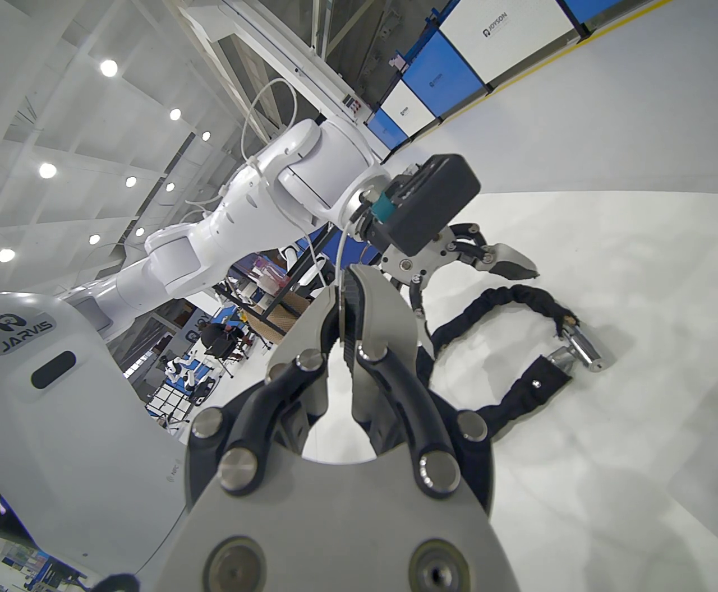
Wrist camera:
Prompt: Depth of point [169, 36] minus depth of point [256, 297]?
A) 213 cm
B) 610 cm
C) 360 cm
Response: A

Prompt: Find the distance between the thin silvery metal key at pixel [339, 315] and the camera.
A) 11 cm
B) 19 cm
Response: A

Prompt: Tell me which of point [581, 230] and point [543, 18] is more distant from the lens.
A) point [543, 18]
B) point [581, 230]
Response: A

